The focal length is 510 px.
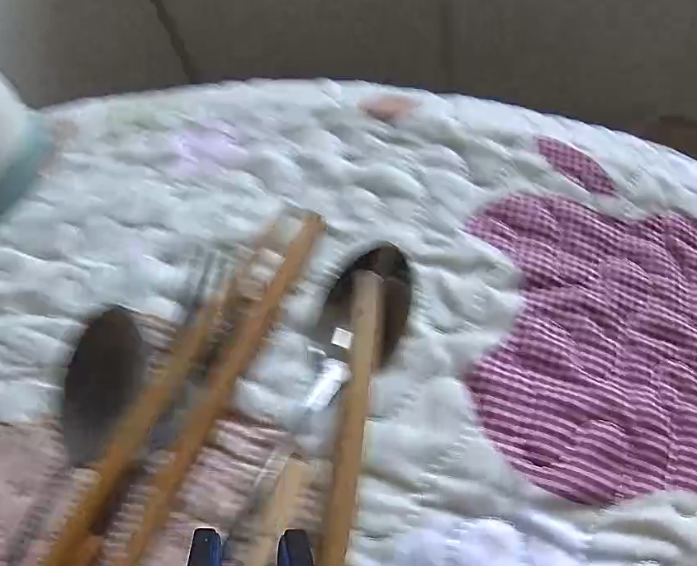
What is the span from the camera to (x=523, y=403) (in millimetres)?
138

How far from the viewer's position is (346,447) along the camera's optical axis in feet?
0.413

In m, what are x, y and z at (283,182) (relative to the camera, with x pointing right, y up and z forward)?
(-0.024, 0.039, 0.196)

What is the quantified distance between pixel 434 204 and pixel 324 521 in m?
0.114

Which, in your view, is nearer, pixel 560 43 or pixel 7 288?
pixel 7 288

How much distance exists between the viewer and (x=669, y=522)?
0.112 meters

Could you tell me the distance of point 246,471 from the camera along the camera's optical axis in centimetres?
13.1

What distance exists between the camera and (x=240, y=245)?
0.589 feet

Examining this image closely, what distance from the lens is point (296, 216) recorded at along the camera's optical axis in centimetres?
18.5

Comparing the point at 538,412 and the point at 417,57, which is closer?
the point at 538,412

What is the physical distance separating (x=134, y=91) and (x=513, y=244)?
75.3 cm

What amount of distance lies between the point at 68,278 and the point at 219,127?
3.74 inches

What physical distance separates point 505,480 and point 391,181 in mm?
112

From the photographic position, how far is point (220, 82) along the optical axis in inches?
35.03

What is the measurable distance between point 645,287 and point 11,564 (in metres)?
0.230

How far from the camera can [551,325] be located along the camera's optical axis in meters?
0.151

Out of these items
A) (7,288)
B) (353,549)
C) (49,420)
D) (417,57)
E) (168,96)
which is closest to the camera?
(353,549)

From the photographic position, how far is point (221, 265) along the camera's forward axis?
0.175 metres

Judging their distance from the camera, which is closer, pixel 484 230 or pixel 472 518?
pixel 472 518

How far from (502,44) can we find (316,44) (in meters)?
0.291

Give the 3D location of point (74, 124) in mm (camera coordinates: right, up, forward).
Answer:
(-149, 101, 257)

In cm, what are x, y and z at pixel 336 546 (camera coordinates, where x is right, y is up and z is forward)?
(-0.1, -6.3, 11.2)

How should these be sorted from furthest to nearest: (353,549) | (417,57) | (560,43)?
(417,57) → (560,43) → (353,549)
